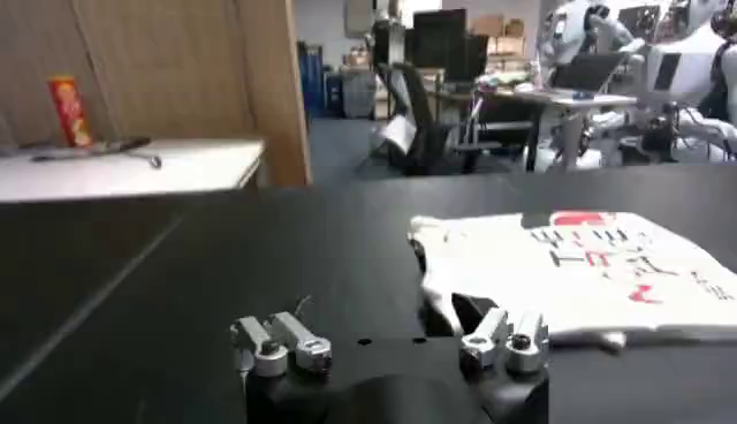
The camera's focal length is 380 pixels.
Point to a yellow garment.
not in this picture
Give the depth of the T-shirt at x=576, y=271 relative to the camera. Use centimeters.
37.8
